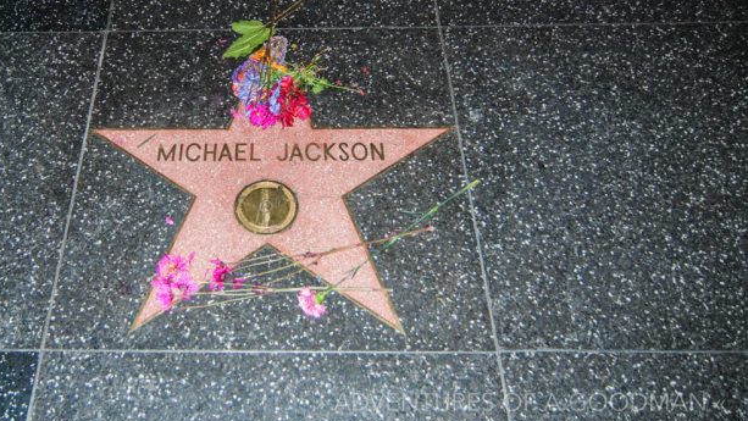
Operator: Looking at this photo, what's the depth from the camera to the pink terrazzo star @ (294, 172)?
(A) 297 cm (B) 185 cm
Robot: B
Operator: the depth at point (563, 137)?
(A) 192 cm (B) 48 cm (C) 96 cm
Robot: A
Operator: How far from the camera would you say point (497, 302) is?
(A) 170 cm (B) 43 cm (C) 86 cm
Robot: A
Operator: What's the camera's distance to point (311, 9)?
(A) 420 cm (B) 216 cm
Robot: B
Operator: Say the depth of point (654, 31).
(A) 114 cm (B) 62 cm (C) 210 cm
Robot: C
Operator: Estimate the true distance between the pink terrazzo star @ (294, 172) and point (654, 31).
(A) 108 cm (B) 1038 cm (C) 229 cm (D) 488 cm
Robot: A
